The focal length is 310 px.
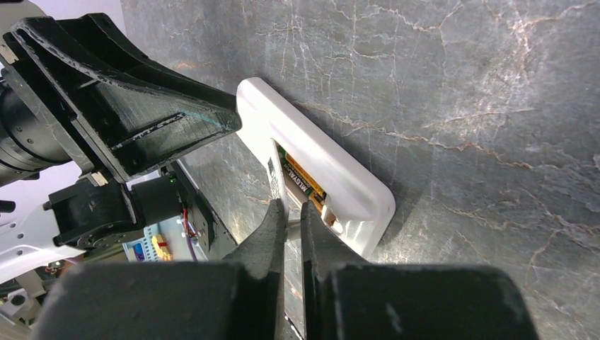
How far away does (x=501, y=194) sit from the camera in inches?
4.13

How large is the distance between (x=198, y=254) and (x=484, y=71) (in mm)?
476

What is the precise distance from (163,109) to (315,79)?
9.6 centimetres

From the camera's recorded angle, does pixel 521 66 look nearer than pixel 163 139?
Yes

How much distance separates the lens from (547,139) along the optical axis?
0.090 metres

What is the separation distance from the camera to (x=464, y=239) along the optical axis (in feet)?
0.395

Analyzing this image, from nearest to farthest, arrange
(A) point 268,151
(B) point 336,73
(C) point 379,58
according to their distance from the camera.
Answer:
(C) point 379,58 < (B) point 336,73 < (A) point 268,151

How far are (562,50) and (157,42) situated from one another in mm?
398

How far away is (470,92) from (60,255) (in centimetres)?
44.4

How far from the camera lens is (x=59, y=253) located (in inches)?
13.98

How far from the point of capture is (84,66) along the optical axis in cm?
16.8

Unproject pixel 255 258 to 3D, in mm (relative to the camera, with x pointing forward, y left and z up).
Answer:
(79, 11, -23)

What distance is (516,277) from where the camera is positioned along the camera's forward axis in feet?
0.356

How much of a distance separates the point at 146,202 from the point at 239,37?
28.4cm

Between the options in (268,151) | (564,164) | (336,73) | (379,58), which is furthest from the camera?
(268,151)

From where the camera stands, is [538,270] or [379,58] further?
[379,58]

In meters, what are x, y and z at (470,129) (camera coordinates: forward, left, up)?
(0.107, -0.061, 0.015)

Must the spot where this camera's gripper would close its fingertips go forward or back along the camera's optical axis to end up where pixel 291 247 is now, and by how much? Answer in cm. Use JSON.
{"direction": "forward", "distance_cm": 9.2}

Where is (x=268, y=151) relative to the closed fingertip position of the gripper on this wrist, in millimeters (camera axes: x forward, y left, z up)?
(31, 16, 28)

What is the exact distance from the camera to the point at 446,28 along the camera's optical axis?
4.09 inches

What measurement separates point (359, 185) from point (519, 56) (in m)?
0.074

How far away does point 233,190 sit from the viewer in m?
0.304

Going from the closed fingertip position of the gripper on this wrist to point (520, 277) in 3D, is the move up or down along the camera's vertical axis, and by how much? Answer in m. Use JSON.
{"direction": "down", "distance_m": 0.021}

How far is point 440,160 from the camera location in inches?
4.70

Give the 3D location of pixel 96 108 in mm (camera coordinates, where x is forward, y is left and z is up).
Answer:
(183, 122, 38)

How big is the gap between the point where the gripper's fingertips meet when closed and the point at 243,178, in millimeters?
136

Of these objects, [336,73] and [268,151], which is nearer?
[336,73]
